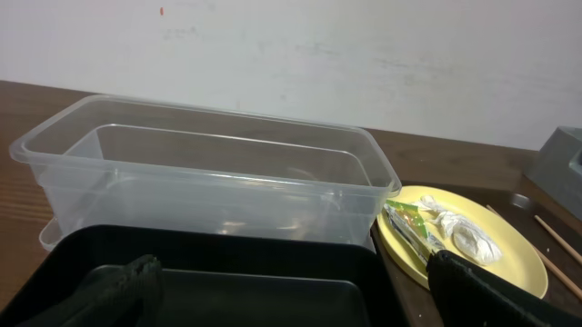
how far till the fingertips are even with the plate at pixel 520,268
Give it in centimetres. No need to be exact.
17 cm
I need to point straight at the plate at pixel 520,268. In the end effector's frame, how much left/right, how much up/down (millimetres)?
256 mm to the right, 178 mm down
